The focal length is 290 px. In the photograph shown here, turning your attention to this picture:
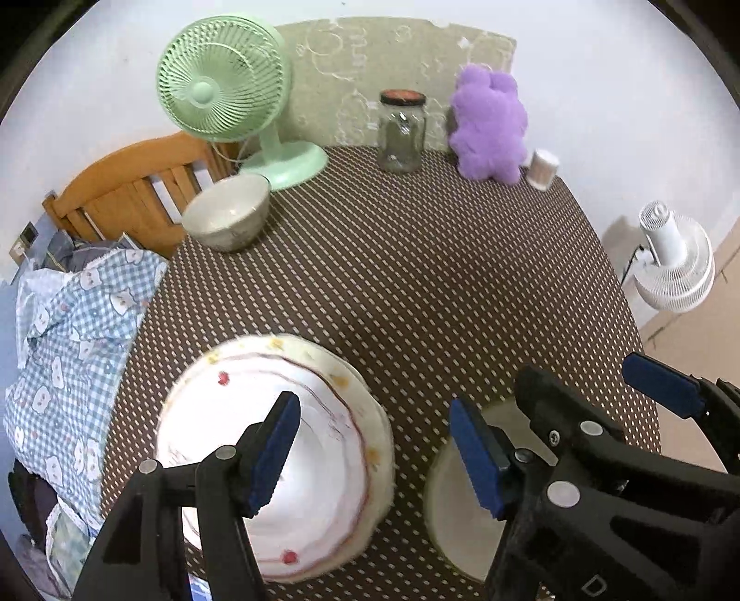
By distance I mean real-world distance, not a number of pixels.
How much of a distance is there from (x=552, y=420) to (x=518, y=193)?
1.537 ft

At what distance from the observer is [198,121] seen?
258mm

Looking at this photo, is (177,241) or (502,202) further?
(177,241)

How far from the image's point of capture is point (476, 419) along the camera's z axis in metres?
0.095

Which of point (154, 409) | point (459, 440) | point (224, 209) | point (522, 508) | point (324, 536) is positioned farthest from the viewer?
point (224, 209)

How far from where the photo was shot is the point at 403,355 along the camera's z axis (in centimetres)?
26.6

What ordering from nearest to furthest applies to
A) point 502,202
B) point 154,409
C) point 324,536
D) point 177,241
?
point 324,536
point 154,409
point 502,202
point 177,241

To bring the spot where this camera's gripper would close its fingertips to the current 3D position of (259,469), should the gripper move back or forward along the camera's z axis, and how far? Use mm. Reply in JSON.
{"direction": "back", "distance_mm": 58}

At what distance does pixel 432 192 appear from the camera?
1.305 feet

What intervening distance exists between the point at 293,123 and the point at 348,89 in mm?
131

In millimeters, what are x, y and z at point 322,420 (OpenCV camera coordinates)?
(-36, 72, 194)

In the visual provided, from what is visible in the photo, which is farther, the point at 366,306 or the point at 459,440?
the point at 366,306

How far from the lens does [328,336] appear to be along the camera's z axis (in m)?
0.276

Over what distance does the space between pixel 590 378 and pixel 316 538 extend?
12.19 inches

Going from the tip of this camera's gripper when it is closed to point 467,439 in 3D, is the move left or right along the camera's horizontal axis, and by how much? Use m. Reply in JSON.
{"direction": "right", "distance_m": 0.035}

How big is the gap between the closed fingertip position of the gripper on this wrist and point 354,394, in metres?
0.078

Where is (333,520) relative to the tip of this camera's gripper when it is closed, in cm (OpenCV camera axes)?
(-2.6, 9.8, 2.4)

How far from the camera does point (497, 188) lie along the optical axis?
414 millimetres

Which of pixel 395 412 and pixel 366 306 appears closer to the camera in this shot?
pixel 395 412

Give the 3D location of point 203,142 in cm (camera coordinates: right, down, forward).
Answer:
(-35.4, -37.2, 42.8)

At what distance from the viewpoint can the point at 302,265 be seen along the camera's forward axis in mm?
324

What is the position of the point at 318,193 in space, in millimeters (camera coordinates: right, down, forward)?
(-83, -194, 398)

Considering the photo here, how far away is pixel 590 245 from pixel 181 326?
23.61 inches

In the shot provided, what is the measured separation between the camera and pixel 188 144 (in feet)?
1.394

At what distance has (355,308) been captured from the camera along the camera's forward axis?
29.1 centimetres

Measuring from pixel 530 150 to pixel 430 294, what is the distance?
444 millimetres

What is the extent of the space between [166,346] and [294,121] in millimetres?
466
